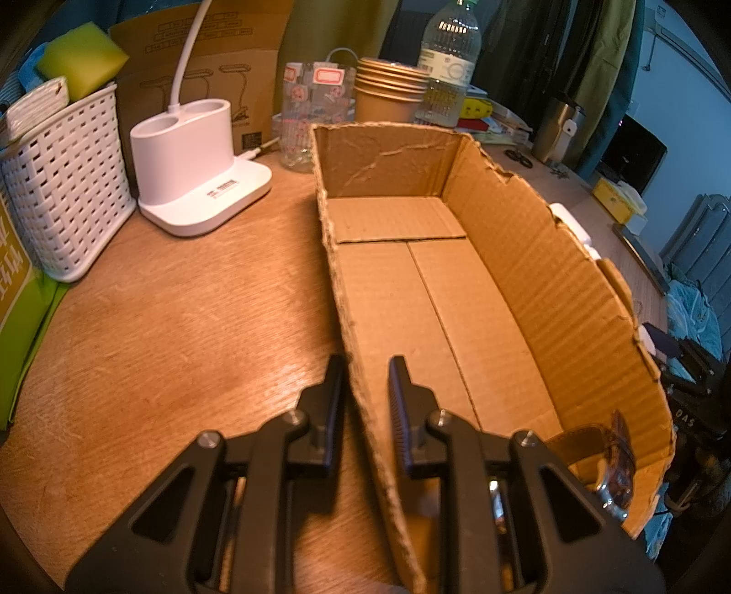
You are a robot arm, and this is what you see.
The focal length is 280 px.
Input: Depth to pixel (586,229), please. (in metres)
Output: ~0.306 metres
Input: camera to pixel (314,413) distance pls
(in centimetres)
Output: ~8.2 centimetres
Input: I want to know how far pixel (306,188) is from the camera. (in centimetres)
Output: ~22.3 centimetres
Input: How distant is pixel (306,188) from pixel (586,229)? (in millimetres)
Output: ~384 millimetres
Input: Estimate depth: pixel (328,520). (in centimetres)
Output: ~8.6 centimetres
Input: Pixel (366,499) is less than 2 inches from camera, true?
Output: no
